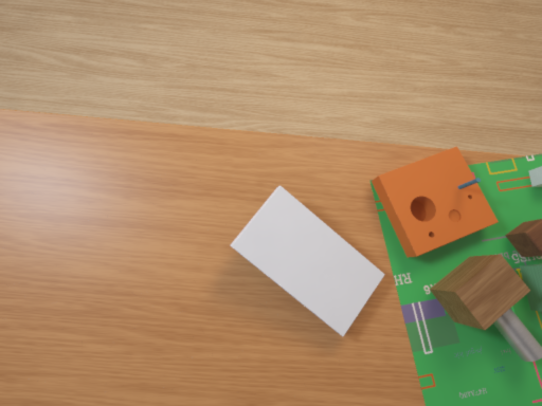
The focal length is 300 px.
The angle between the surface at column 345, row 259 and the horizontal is 11°.
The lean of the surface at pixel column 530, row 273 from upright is 0°.
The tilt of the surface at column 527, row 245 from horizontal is 89°.
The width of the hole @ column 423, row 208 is 33 mm.
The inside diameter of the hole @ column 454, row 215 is 16 mm.
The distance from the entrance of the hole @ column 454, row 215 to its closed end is 4 mm.
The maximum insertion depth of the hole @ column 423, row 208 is 23 mm.
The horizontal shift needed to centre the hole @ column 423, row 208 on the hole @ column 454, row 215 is 41 mm.
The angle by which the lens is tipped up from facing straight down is 13°.
